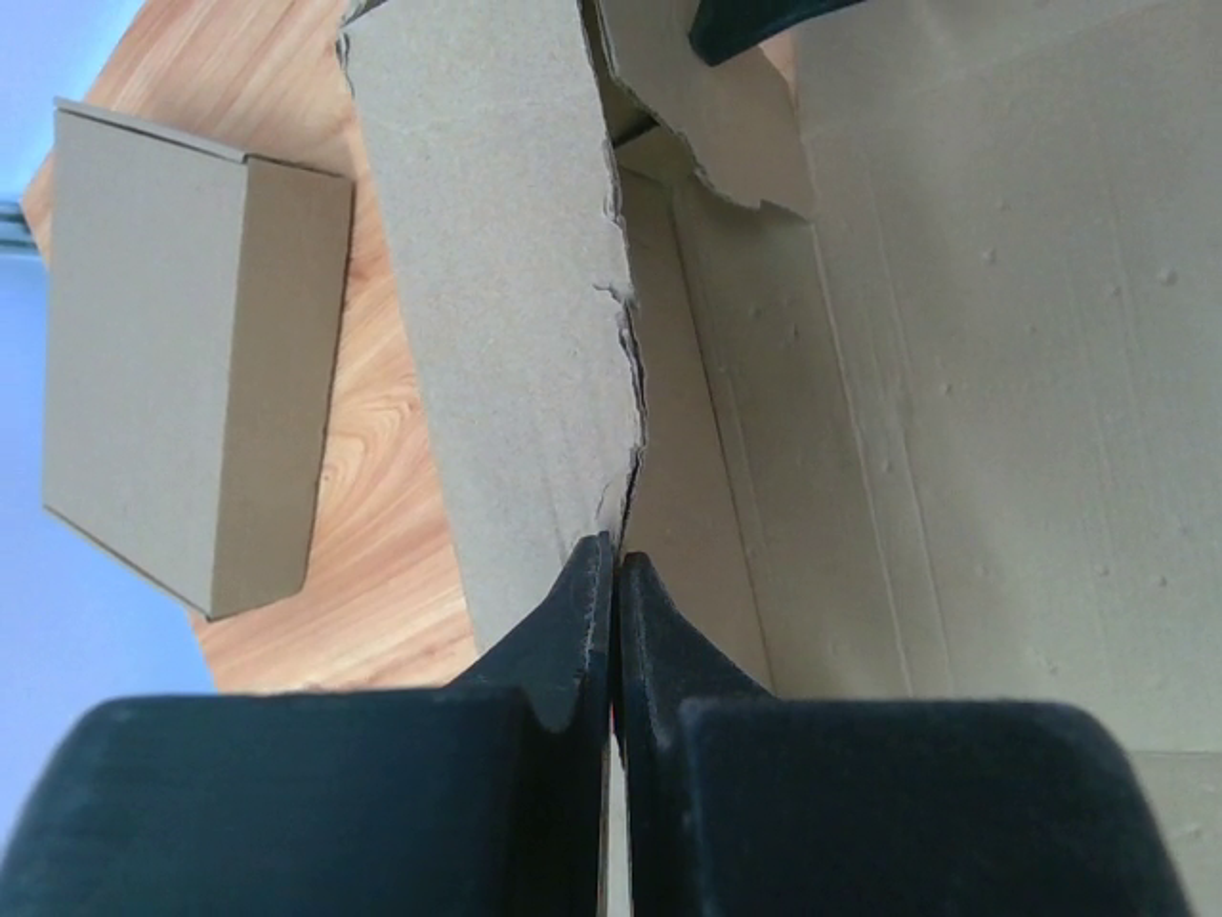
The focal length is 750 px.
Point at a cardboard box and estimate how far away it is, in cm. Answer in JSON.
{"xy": [201, 249], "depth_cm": 38.4}
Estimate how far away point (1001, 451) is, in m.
0.269
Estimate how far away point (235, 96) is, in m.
0.448
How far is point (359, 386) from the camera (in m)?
0.432
